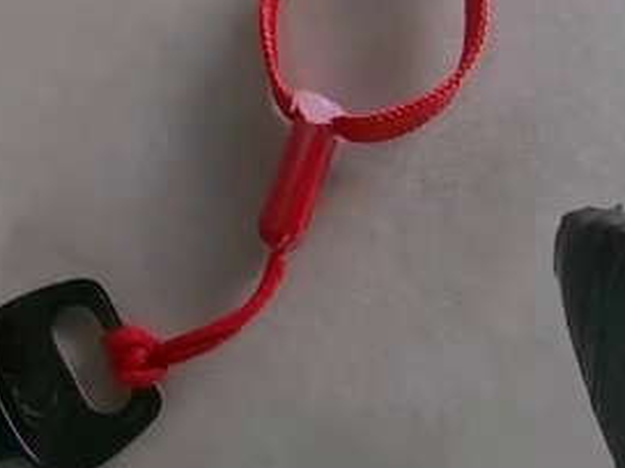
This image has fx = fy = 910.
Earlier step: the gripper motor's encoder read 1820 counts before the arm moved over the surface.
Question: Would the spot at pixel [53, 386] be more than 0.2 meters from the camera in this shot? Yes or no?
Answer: No

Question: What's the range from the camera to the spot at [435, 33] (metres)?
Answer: 0.136 meters

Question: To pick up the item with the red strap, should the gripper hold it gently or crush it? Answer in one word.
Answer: Gently

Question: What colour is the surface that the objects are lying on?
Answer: The surface is grey.

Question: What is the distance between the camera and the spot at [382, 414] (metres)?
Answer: 0.125 meters

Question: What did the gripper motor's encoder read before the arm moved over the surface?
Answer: 1820 counts

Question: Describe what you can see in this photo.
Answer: A looped strap with a small tube-shaped piece is tied by a knotted cord to a black part with a slot in it, at the lower left. It lies on a plain, pale surface. A dark, tapered shape comes in from the right edge and is probably part of the gripper.

